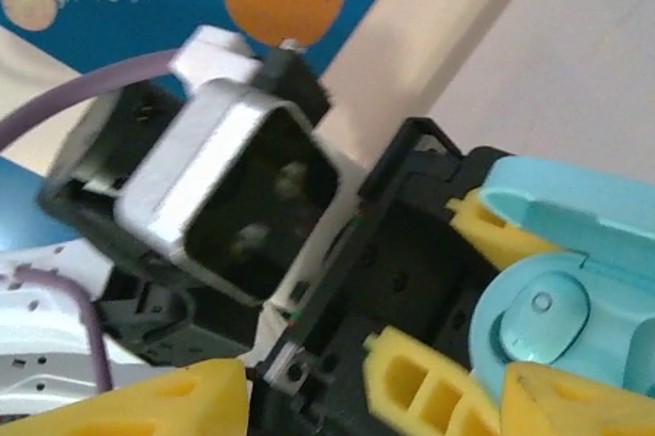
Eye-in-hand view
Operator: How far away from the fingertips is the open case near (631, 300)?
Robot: roughly 0.057 meters
